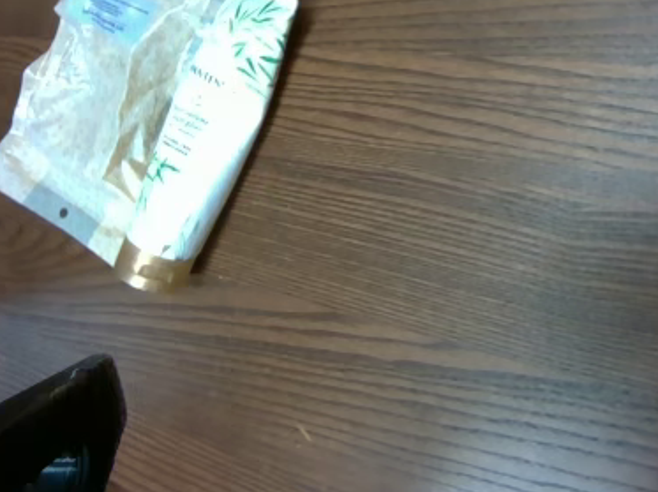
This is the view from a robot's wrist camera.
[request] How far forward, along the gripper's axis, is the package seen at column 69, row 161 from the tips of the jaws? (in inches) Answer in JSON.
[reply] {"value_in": 12.5}
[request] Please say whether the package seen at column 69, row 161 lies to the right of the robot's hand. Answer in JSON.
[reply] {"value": false}
